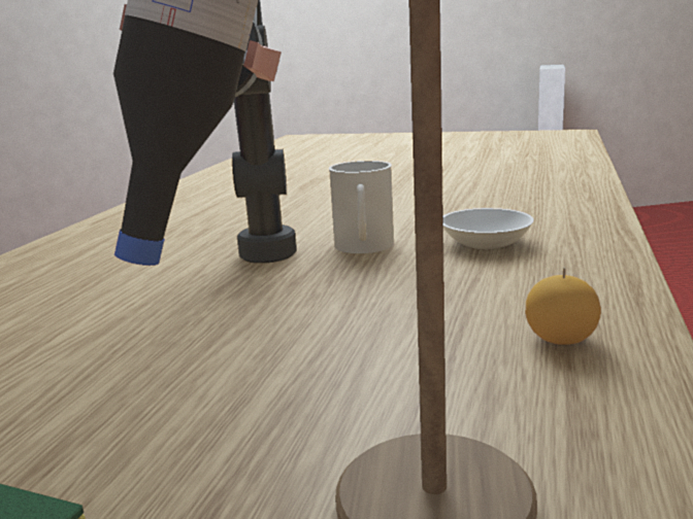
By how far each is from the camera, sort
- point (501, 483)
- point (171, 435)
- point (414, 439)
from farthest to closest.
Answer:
point (171, 435)
point (414, 439)
point (501, 483)

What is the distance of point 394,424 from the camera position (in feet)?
1.712

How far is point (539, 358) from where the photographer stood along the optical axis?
61.0 cm

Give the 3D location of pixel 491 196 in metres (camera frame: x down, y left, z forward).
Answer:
(-0.114, -0.260, 1.211)

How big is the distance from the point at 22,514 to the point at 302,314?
39.0cm

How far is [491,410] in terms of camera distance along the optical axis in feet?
1.749

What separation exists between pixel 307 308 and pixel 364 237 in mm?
180

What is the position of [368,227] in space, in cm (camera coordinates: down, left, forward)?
(-4.4, -3.0, 92.5)

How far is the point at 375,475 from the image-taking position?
0.441m

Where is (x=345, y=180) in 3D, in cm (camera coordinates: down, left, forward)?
(-10.6, 0.1, 90.9)

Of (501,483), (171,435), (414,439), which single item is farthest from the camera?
(171,435)

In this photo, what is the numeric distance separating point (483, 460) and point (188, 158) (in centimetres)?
27.8

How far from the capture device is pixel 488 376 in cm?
58.5

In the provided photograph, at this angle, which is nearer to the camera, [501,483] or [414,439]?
[501,483]

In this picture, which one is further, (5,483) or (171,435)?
(171,435)

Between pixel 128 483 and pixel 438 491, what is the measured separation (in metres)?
0.216

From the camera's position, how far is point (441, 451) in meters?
0.411

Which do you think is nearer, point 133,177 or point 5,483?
point 133,177

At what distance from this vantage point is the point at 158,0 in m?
0.392

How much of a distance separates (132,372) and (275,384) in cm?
14.3

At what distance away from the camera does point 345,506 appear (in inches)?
16.28

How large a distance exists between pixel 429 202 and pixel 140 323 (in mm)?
479

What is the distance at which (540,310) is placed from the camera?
24.12 inches
